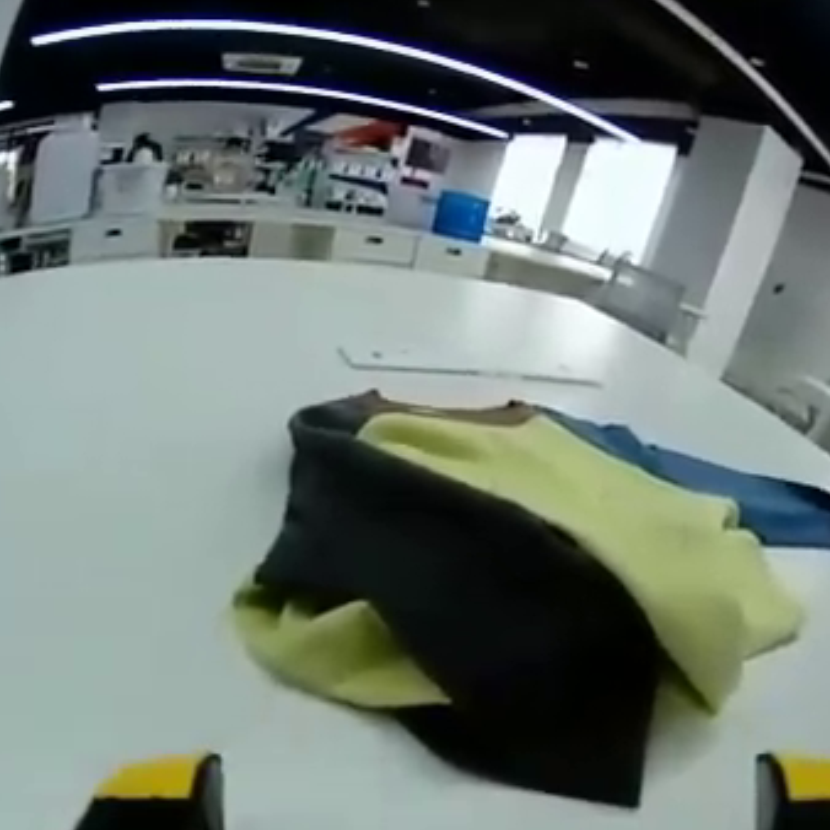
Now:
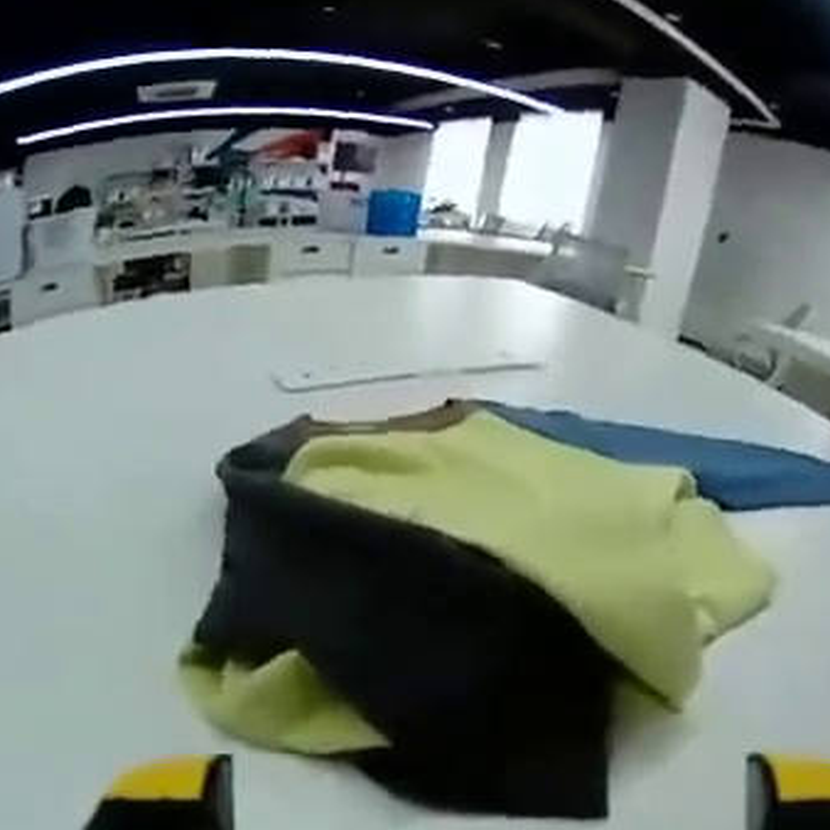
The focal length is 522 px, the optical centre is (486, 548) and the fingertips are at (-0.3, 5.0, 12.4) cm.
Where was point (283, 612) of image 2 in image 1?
[353, 566]
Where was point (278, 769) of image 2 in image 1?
[326, 718]
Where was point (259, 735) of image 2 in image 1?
[311, 681]
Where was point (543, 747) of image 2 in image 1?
[597, 731]
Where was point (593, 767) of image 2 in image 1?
[633, 757]
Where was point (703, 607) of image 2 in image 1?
[739, 628]
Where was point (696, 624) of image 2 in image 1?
[743, 634]
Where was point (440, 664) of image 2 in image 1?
[513, 632]
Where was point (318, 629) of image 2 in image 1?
[390, 586]
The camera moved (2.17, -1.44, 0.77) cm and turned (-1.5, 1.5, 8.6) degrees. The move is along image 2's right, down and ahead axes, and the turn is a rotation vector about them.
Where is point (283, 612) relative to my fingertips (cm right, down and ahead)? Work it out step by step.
Match in image 1: (353, 566)
Lens distortion: too large to triangulate
Estimated depth ≈ 18.1 cm
Right of the camera ≈ -7.5 cm
Down from the camera ≈ 2.4 cm
Offset = (right, down, depth) - fingertips = (-7.5, 2.4, 18.1) - (-0.3, 5.0, 12.4) = (-7.2, -2.6, 5.7) cm
Between the fingers? no
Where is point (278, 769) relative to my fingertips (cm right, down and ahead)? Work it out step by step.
Match in image 1: (326, 718)
Lens distortion: too large to triangulate
Estimated depth ≈ 15.9 cm
Right of the camera ≈ -7.2 cm
Down from the camera ≈ 7.7 cm
Offset = (right, down, depth) - fingertips = (-7.2, 7.7, 15.9) - (-0.3, 5.0, 12.4) = (-6.9, 2.7, 3.5) cm
Between the fingers? no
